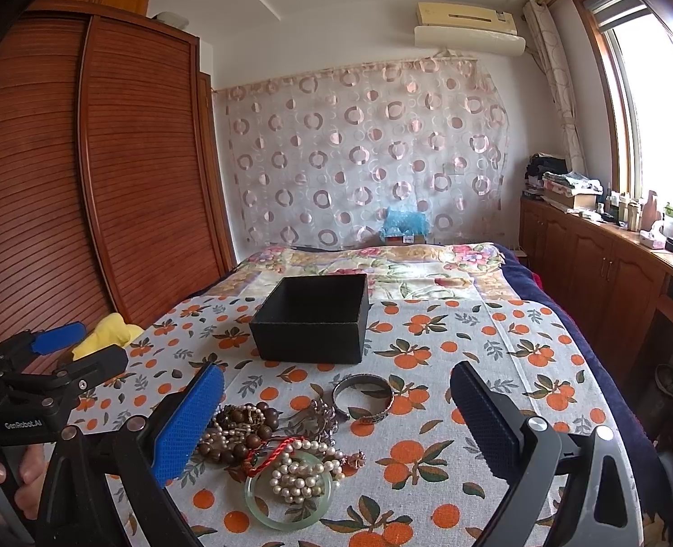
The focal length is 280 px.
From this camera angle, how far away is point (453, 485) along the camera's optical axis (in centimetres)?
15.2

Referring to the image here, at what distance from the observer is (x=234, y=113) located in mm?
1984

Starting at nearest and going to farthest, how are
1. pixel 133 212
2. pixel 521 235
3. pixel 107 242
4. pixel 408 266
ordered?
pixel 107 242, pixel 133 212, pixel 408 266, pixel 521 235

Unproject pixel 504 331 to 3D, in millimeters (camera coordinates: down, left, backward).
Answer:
(74, -222, -314)

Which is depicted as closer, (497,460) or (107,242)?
(497,460)

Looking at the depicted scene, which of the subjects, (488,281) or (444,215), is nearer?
(488,281)

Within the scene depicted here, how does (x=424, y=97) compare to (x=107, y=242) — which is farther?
(x=424, y=97)

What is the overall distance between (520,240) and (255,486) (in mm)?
2387

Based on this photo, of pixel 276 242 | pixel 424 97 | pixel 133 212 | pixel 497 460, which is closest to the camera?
pixel 497 460

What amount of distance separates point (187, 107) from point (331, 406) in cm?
148.4

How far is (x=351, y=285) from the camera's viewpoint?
0.396 metres

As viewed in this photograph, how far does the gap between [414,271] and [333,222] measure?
111.8 centimetres

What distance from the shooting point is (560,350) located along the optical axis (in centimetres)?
25.3

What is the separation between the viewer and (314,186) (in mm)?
2133

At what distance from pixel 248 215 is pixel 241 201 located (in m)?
0.146

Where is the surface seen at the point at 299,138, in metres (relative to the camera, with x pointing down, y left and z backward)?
(-1.064, 0.289, -2.005)

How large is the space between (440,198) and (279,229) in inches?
52.82

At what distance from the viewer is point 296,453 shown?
0.185 m

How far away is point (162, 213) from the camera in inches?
39.93

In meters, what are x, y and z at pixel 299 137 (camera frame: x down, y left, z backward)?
(-1.071, 0.293, -2.003)

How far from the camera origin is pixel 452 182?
191.0 cm

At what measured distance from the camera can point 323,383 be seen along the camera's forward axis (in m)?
0.284

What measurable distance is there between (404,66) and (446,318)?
210.9 cm
